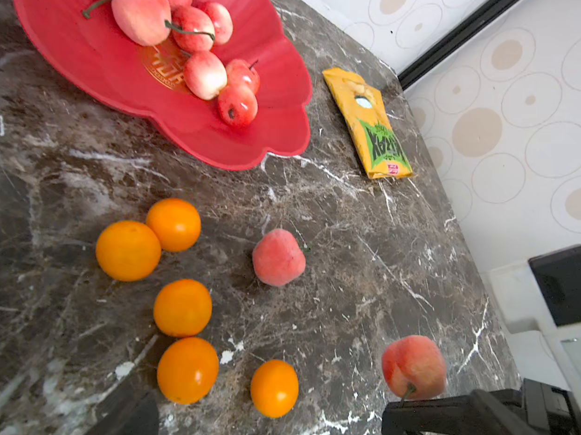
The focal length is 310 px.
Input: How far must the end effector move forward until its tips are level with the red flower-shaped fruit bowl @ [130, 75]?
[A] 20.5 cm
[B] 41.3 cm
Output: [A]
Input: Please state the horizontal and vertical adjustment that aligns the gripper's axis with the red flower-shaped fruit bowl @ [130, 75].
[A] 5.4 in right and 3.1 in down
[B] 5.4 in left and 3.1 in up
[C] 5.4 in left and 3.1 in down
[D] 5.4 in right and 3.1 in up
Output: [B]
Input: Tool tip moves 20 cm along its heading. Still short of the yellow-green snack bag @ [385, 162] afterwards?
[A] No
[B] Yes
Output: [B]
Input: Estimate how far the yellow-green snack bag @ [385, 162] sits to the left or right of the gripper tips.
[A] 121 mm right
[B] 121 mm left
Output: [A]
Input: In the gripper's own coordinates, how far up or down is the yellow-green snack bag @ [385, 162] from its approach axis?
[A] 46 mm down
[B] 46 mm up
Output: [A]
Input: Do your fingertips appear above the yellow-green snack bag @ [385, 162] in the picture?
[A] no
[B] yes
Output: [A]
